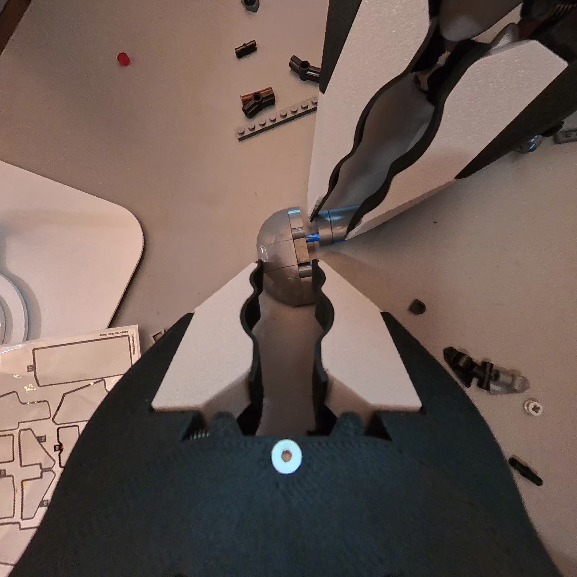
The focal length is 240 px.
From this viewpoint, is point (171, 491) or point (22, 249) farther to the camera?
point (22, 249)

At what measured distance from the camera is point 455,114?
0.303 ft

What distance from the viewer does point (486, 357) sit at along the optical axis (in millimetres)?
149

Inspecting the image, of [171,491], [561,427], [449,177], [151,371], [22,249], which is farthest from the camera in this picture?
[22,249]

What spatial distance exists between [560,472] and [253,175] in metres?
0.260

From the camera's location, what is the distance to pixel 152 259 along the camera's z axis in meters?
0.166

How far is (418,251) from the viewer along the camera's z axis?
0.521 ft

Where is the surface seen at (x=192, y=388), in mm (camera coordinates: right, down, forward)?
(-26, 27, 66)

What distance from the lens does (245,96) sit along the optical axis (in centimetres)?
17.1

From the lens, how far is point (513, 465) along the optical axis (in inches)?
5.41

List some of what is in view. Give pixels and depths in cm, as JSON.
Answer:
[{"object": "grey dome assembly", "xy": [279, 246], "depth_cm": 15.2}]

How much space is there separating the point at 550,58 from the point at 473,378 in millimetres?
149

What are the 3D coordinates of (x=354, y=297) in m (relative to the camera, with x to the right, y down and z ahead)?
(0.028, 0.004, 0.101)

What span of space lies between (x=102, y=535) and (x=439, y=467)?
0.063m

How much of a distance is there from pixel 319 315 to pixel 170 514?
78mm

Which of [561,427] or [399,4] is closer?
[399,4]

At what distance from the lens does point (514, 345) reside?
0.488ft

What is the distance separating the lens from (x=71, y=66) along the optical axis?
0.187m
